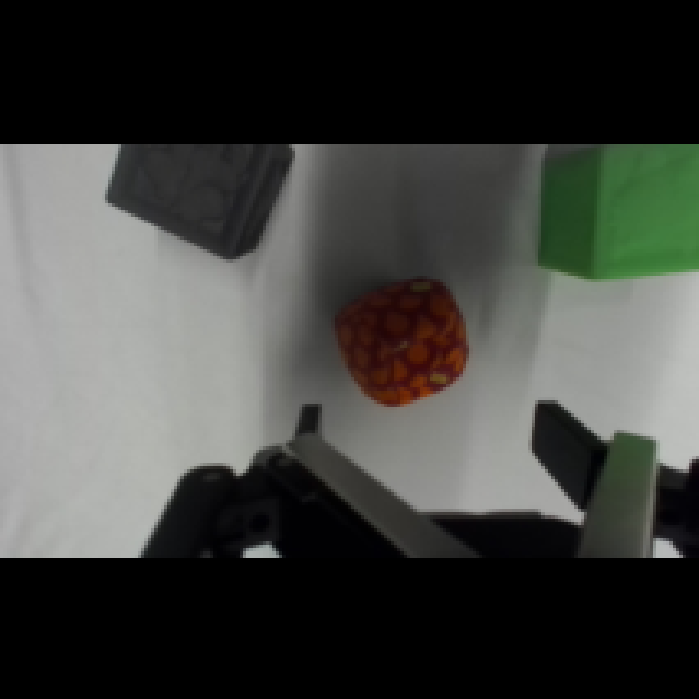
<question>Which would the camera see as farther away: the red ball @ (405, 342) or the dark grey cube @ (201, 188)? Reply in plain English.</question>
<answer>The red ball is further away.</answer>
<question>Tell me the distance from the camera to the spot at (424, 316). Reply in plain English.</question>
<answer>Depth: 18.9 centimetres.</answer>
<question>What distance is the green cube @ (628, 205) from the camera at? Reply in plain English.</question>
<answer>That's 17.1 centimetres.</answer>
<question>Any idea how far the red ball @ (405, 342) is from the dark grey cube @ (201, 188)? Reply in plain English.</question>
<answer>~11.0 centimetres</answer>
